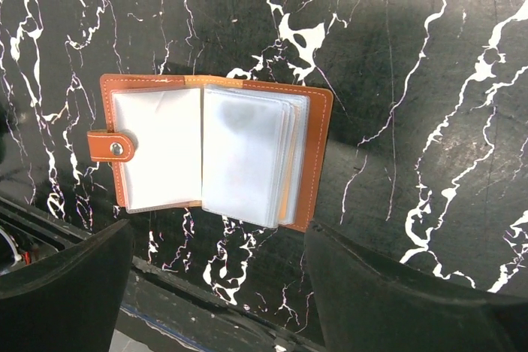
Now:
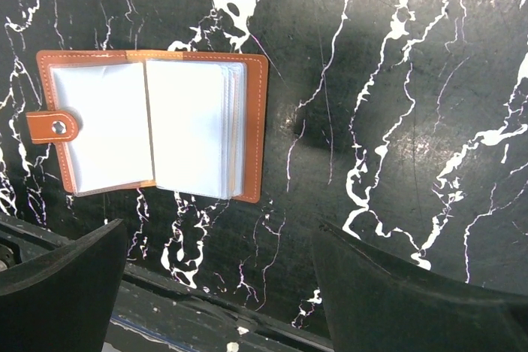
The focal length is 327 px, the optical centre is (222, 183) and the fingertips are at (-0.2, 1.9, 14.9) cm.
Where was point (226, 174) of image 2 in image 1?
[278, 203]
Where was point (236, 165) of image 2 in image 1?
[289, 195]
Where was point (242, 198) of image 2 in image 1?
[292, 226]
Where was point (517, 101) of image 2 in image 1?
out of view
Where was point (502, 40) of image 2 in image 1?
out of view
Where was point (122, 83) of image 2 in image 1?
[179, 109]
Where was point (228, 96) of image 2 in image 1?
[287, 129]
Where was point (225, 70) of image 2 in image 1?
[287, 103]
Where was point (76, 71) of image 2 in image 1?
[136, 97]
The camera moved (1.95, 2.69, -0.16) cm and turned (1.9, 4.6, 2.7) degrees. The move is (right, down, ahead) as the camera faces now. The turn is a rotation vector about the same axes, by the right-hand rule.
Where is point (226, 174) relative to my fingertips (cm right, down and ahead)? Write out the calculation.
Same point in image 1: (278, 203)
Lens distortion: small
With the camera's turn undone = (278, 203) rotated by (-1.9, -4.6, -2.7) degrees = (253, 212)
Parallax in y = 212 - 174 = 38 px
Pixels from centre = 212 - 183 = 29 px
Depth = (focal length * move down - pixels from centre * move ahead) / parallax = (327 * 2.69 - 29 * (-0.16)) / 38 = (879.63 - (-4.64)) / 38 = 884.27 / 38 = 23.3 cm
Right of the camera = (x - centre x) * depth / focal length = (226 - 222) * 23.3 / 327 = 0.3 cm
Down from the camera = (y - centre y) * depth / focal length = (174 - 183) * 23.3 / 327 = -0.6 cm
Offset = (right, down, depth) - fingertips = (0.3, -0.6, 23.3) - (-0.2, 1.9, 14.9) = (0.5, -2.5, 8.4) cm
Is that point where the fingertips would close? no
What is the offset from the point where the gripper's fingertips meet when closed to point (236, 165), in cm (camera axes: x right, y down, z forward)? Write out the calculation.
Same point in image 1: (289, 195)
Lens distortion: small
With the camera's turn undone = (289, 195) rotated by (-1.9, -4.6, -2.7) degrees = (263, 203)
Parallax in y = 203 - 165 = 38 px
Pixels from centre = 203 - 183 = 20 px
Depth = (focal length * move down - pixels from centre * move ahead) / parallax = (327 * 2.69 - 20 * (-0.16)) / 38 = (879.63 - (-3.2)) / 38 = 882.83 / 38 = 23.2 cm
Right of the camera = (x - centre x) * depth / focal length = (236 - 222) * 23.2 / 327 = 1.0 cm
Down from the camera = (y - centre y) * depth / focal length = (165 - 183) * 23.2 / 327 = -1.3 cm
Offset = (right, down, depth) - fingertips = (1.0, -1.3, 23.2) - (-0.2, 1.9, 14.9) = (1.2, -3.2, 8.3) cm
Is that point where the fingertips would close? no
